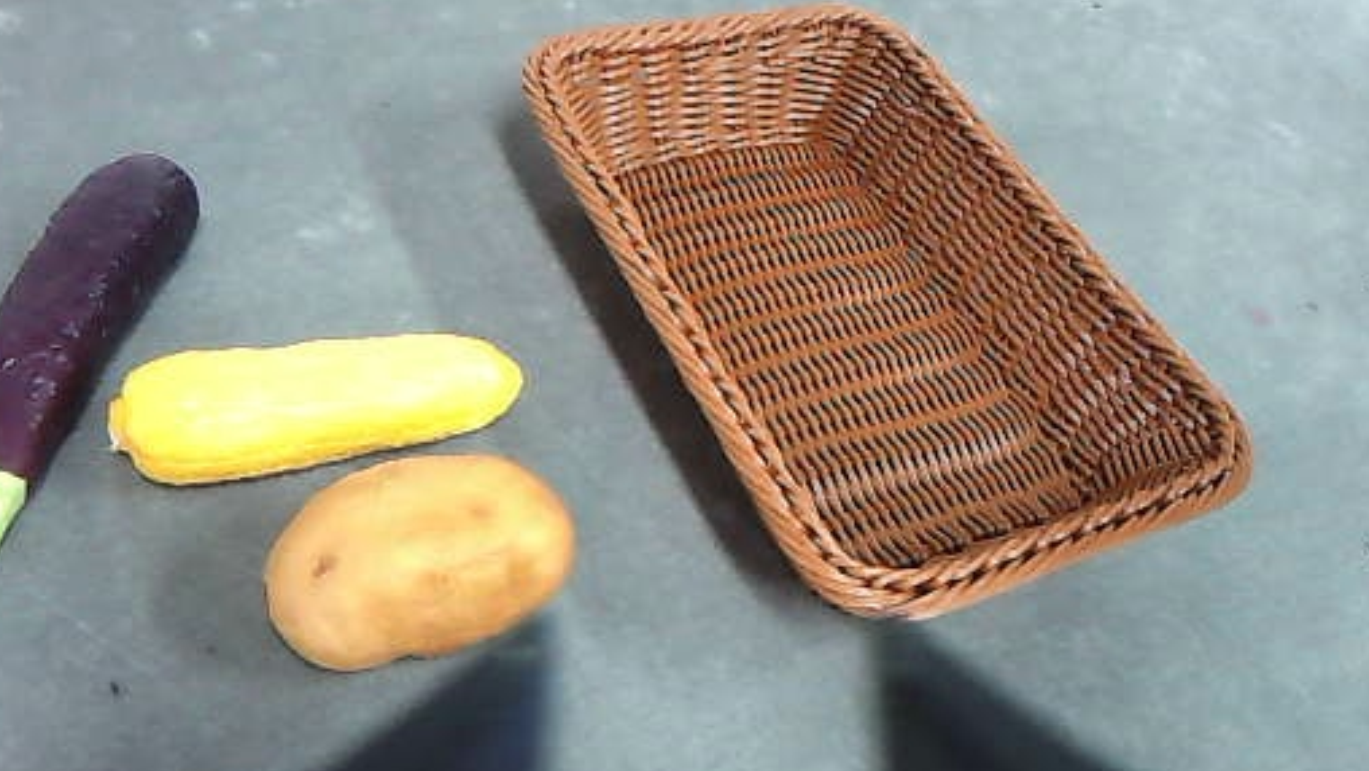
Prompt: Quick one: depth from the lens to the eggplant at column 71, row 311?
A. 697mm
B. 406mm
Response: B

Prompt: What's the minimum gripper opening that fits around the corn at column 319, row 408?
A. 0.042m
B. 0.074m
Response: A

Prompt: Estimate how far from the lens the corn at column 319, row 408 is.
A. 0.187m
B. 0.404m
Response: B

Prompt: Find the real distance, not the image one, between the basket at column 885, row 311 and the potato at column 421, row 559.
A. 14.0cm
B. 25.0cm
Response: B

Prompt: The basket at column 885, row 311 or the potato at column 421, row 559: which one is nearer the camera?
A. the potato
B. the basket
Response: A

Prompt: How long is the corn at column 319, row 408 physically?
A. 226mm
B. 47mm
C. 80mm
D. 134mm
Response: D

